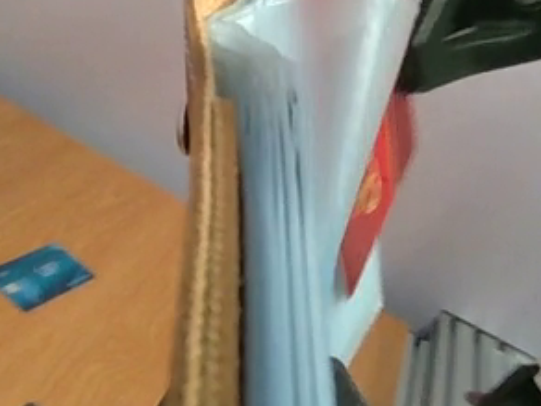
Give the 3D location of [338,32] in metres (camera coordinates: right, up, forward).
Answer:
(0.010, 0.024, 0.101)

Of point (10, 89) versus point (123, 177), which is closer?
point (123, 177)

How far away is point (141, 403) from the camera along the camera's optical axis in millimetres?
549

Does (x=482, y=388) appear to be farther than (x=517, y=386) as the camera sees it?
Yes

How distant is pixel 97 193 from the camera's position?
29.61 inches

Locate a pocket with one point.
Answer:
(291, 128)

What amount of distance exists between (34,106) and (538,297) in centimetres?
62.2

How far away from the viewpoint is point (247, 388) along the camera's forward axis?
70 mm

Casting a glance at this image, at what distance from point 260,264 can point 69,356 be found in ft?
1.680

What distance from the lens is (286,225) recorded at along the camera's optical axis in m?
0.081

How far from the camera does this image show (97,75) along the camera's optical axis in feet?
2.732

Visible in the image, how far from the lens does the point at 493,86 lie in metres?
0.727

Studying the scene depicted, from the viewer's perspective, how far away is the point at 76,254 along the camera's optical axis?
65.8cm

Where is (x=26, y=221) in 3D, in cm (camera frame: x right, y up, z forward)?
(-22.4, -1.7, 66.7)

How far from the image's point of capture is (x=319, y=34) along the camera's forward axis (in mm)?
101

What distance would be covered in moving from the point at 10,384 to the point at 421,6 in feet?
1.445

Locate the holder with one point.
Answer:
[208, 332]

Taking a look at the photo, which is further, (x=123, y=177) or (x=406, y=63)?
(x=123, y=177)
